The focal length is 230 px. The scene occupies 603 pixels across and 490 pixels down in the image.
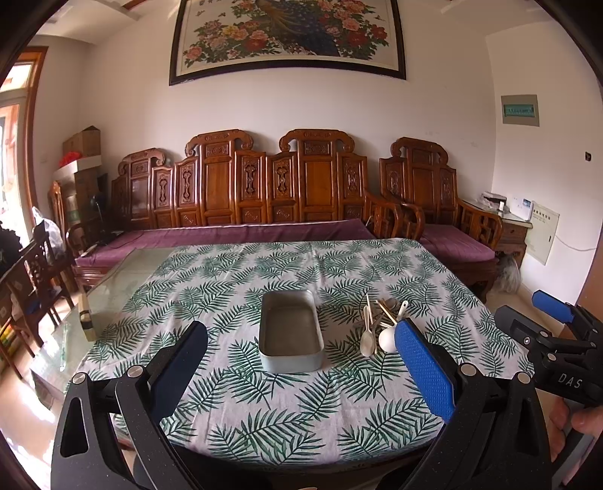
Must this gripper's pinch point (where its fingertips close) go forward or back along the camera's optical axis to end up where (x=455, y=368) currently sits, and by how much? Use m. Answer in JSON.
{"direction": "back", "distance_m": 0.063}

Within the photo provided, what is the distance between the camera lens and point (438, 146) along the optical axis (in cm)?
144.9

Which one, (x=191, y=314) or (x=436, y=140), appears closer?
(x=191, y=314)

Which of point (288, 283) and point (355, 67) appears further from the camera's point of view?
point (355, 67)

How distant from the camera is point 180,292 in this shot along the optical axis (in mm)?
639

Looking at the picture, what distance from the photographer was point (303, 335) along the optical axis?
1.641 feet

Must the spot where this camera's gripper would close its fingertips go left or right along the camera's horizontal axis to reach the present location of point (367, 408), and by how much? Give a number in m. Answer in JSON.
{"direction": "right", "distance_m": 0.115}

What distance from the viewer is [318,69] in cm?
125.7

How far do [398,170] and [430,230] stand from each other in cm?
49.5

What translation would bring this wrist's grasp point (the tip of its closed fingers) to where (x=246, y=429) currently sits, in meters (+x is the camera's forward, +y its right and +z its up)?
(0.163, -0.089, -0.246)

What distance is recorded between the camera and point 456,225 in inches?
60.98

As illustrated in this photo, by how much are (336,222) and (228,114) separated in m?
1.107

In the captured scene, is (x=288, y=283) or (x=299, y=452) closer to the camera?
(x=299, y=452)

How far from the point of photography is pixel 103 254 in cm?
111.9

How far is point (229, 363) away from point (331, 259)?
531 millimetres

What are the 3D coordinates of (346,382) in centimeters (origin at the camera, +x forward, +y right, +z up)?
(38.3, 8.6, -23.6)

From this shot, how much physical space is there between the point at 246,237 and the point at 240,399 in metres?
1.075

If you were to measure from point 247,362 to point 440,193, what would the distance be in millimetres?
1794

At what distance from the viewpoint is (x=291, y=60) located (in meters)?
1.207

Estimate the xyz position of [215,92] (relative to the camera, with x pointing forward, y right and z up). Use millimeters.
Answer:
(1303, -625, 1198)

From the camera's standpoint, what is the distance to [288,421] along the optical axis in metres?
0.312

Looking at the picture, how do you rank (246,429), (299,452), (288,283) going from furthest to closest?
(288,283), (246,429), (299,452)

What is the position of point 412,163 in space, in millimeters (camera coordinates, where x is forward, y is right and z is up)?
(1497, 836, 702)

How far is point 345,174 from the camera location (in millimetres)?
1524

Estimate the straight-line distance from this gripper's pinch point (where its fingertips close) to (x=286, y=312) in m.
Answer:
0.452

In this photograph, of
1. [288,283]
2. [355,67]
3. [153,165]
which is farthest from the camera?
[153,165]

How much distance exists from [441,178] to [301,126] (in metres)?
1.156
